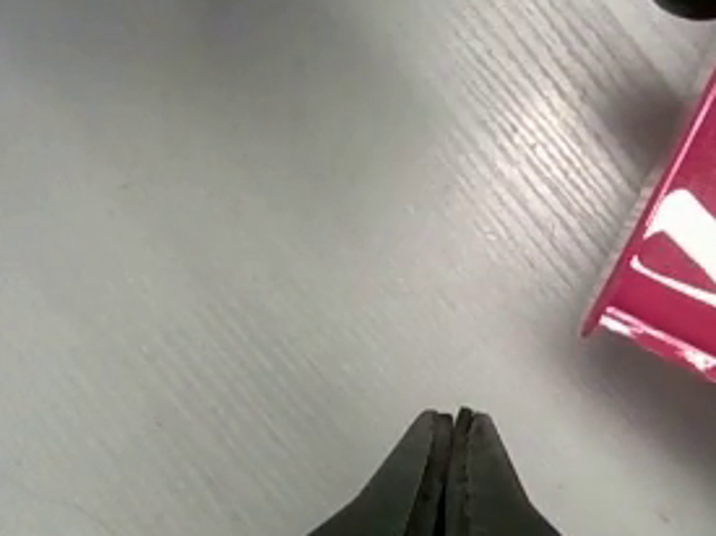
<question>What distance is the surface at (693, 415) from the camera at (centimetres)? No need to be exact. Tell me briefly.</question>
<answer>Around 30 centimeters.</answer>
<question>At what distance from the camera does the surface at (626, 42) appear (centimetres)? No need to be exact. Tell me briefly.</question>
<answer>That's 31 centimeters.</answer>
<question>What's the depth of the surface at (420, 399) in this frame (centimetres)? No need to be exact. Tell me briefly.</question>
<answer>The surface at (420, 399) sits about 32 centimeters away.</answer>
